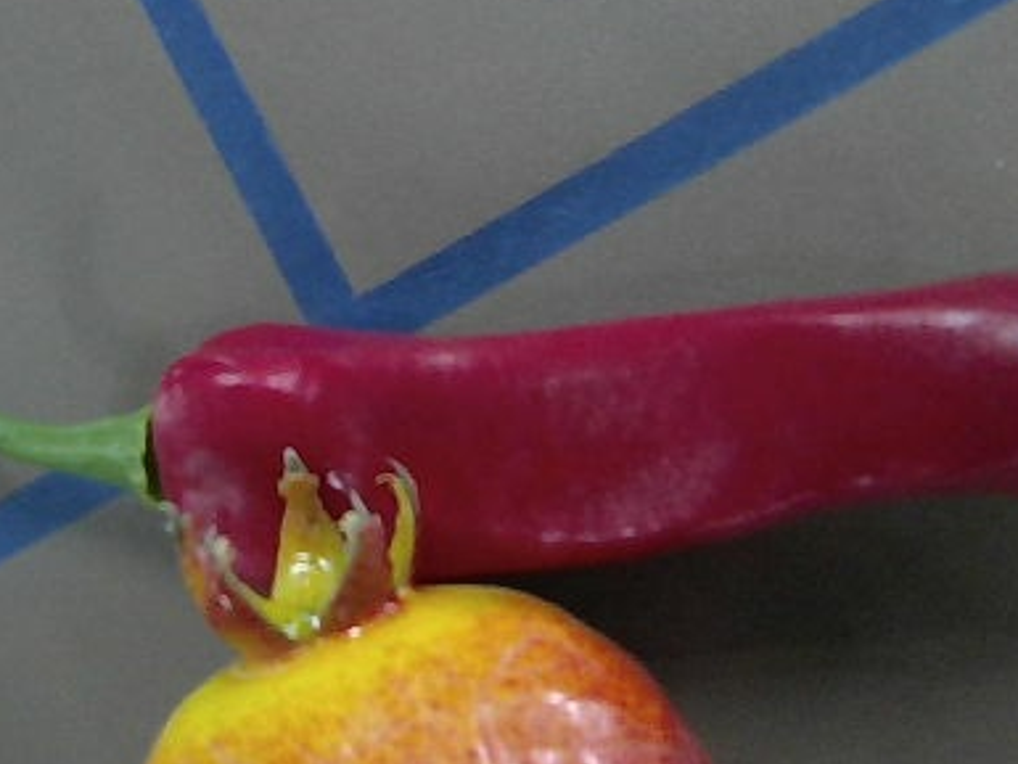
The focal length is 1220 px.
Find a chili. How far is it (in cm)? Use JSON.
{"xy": [585, 445], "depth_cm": 15.7}
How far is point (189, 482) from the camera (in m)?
0.176
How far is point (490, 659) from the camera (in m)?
0.144
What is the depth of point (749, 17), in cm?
19.3
